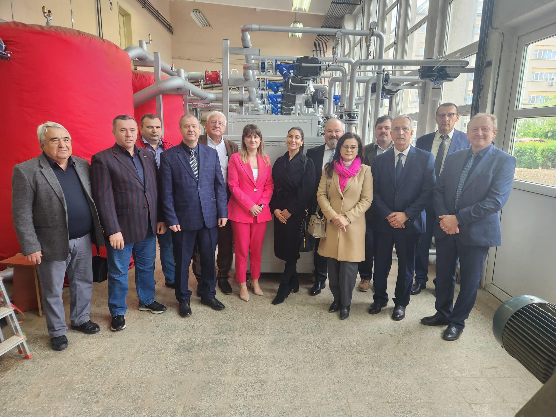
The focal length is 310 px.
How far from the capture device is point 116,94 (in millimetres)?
3162

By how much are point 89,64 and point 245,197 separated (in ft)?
6.34

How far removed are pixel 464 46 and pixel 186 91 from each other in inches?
162

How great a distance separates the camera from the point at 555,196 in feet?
7.54

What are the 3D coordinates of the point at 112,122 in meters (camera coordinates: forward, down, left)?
(2.67, -0.74, 1.42)

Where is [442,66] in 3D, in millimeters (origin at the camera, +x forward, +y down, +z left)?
(2924, -1336, -1554)

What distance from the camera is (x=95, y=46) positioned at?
2896 millimetres

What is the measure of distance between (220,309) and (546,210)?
2.70m

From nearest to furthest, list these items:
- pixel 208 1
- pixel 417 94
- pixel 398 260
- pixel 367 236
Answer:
pixel 398 260, pixel 367 236, pixel 417 94, pixel 208 1

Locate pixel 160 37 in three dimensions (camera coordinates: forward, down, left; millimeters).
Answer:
(10539, -5830, 3999)

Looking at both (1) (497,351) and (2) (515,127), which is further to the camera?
(2) (515,127)

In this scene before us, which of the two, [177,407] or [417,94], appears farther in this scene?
[417,94]

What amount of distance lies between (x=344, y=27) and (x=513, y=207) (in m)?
9.20

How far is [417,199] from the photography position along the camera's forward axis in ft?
7.69

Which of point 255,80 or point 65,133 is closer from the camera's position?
point 65,133

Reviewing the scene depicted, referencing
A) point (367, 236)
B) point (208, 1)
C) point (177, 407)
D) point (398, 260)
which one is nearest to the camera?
point (177, 407)

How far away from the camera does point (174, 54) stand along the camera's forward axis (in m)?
12.2

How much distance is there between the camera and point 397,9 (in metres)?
6.44

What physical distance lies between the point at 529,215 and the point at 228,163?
2553 millimetres

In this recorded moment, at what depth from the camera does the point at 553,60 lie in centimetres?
243

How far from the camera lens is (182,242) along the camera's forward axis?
2.49 meters

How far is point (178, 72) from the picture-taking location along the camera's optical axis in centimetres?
574

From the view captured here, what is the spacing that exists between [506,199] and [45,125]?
3.02m
